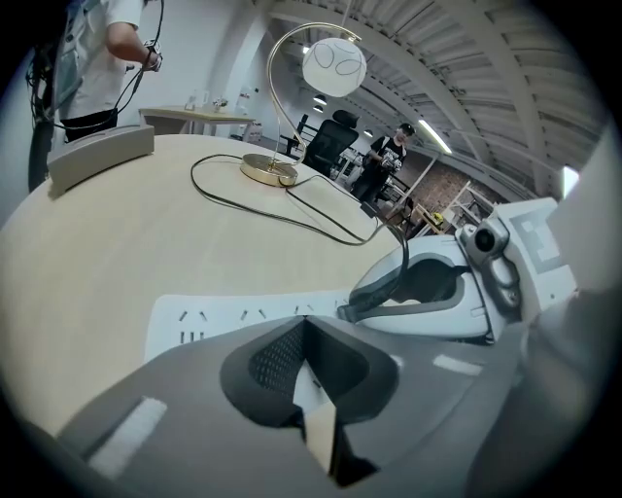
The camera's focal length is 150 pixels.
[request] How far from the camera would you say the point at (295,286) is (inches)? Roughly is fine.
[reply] 6
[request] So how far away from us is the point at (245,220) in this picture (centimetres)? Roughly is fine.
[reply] 20
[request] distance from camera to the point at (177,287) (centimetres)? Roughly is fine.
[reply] 10
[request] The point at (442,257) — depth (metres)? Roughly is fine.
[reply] 0.09
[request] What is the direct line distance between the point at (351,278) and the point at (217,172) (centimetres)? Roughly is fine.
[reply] 32
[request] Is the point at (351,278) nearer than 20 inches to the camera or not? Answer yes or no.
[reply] Yes.
